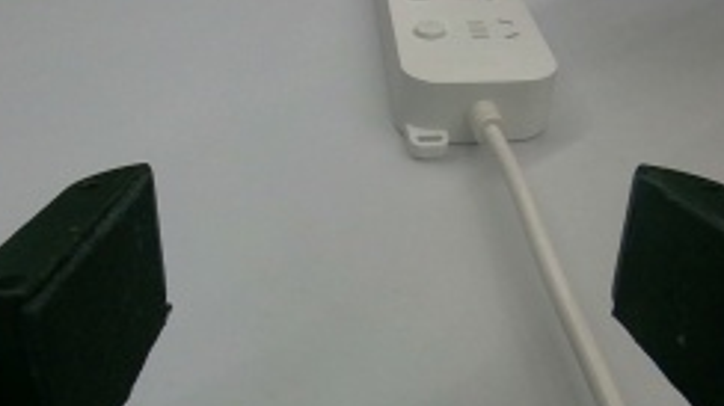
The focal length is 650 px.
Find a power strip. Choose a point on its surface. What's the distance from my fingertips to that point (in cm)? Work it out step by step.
Where the fingertips would meet: pixel (404, 245), depth ≈ 11.2 cm
Power strip: pixel (467, 48), depth ≈ 28.8 cm
Forward = object depth − fingertip depth = 28.8 − 11.2 = 17.6 cm
Right of the fingertips ≈ 4.4 cm
Down from the fingertips ≈ -8.5 cm
Total distance = √(forward² + right² + down²) = √(17.6² + 4.4² + (-8.5)²) = 20.0 cm
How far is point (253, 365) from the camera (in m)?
0.21
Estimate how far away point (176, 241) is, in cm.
24.9
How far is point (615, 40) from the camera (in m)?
0.36
